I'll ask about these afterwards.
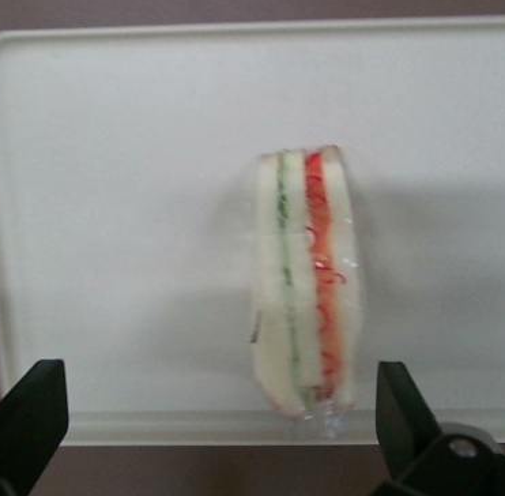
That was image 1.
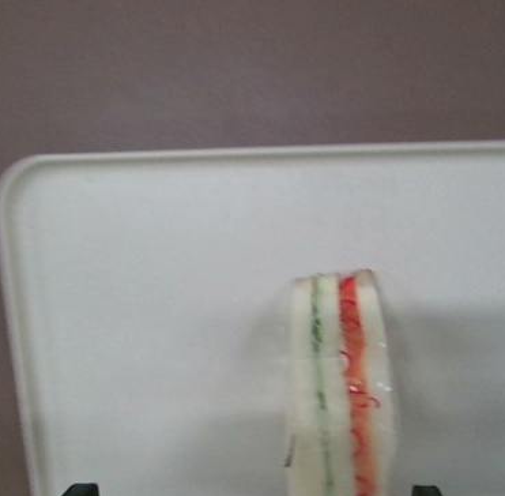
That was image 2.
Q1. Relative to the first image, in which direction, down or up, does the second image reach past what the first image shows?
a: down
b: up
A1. b

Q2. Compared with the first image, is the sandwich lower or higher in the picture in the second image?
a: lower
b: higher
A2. a

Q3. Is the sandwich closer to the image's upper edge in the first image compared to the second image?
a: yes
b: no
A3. a

